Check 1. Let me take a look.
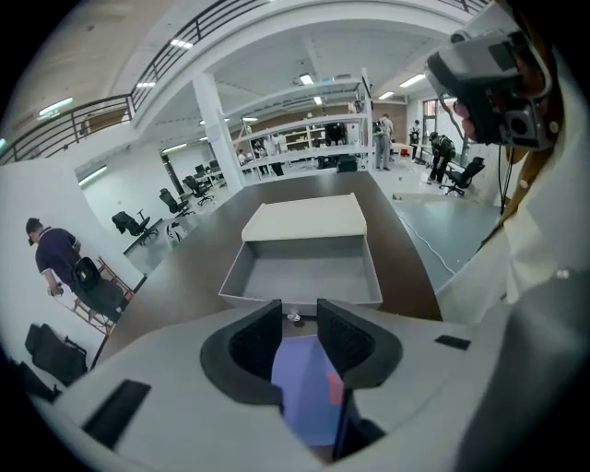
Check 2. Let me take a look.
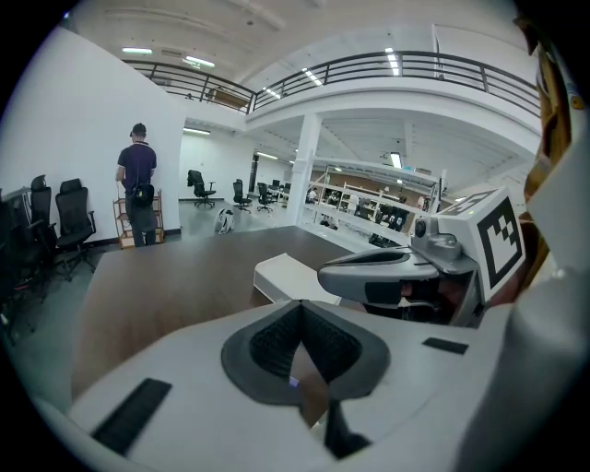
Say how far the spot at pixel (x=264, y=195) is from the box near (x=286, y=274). 5.346 m
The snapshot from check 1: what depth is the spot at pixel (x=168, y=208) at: 3.743 m
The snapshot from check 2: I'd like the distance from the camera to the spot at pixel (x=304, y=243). 0.844 m
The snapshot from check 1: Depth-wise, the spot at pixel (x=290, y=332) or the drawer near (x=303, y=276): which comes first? the spot at pixel (x=290, y=332)
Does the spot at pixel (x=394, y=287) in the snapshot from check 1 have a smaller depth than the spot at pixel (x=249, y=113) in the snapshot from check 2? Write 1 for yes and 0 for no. 1
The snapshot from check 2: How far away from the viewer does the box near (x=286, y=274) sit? 0.414 m
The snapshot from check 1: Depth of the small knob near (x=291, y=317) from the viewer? 0.181 m
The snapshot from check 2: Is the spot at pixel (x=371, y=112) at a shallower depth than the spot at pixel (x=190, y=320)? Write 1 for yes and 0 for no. 0
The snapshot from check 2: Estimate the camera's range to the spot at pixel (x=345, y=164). 2.096 m
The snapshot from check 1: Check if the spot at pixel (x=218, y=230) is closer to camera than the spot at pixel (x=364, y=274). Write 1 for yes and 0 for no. 0
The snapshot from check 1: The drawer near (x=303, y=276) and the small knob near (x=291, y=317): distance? 0.092 m
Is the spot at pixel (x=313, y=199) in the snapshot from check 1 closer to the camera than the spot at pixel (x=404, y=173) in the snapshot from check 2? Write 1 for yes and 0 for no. 1
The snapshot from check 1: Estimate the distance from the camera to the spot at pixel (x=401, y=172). 3.423 m
